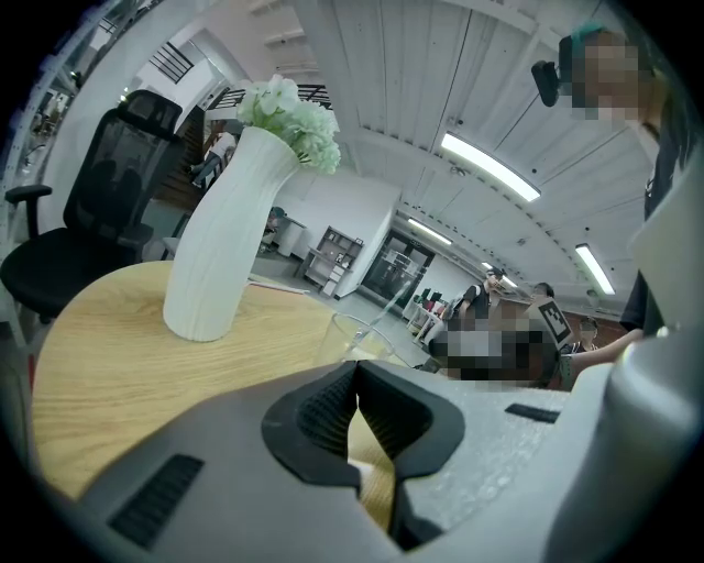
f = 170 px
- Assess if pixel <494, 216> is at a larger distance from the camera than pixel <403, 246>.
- no
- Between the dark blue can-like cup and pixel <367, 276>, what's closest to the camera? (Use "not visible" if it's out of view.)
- not visible
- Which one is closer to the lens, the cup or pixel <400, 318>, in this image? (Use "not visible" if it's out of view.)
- I'd say the cup.
